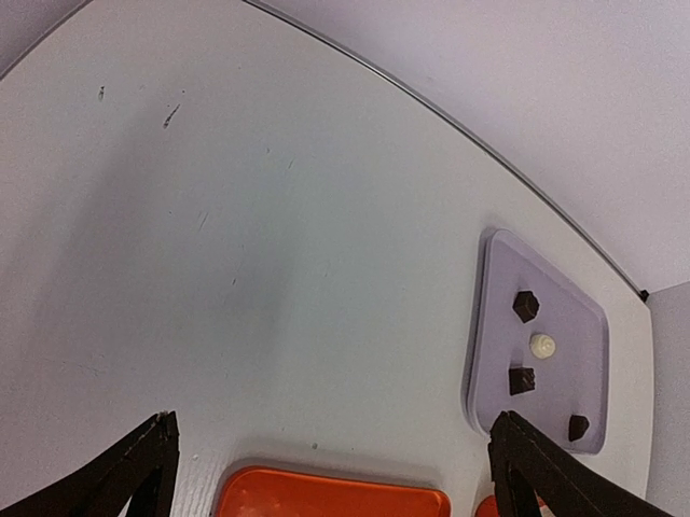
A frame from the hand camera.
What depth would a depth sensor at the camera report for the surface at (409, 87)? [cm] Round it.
Roughly 42cm.

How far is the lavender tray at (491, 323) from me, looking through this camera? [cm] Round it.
Roughly 33cm.

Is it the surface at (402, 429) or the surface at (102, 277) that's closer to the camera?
The surface at (102, 277).

